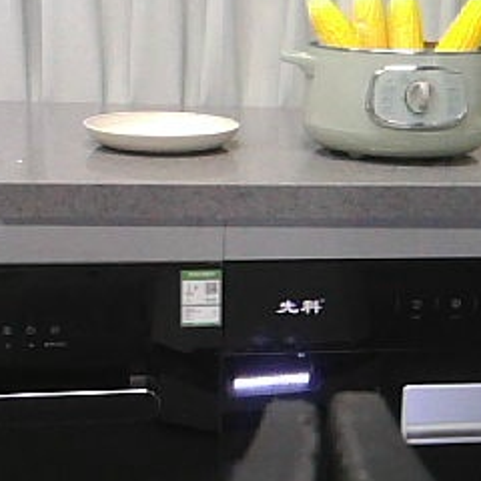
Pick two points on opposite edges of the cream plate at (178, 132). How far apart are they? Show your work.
Actual size: about 17.1 cm
Endpoints: (91, 132), (233, 132)
Size in the image = 233 - 91 = 142 px
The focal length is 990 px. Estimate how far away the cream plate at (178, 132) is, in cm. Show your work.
Distance = focal length * actual size / size in the image = 990 * 17.1 / 142 = 119.2 cm
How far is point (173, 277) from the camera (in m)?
1.09
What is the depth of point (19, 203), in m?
1.04
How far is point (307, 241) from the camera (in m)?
1.10
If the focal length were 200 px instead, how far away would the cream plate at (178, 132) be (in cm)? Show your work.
Distance = focal length * actual size / size in the image = 200 * 17.1 / 142 = 24.1 cm
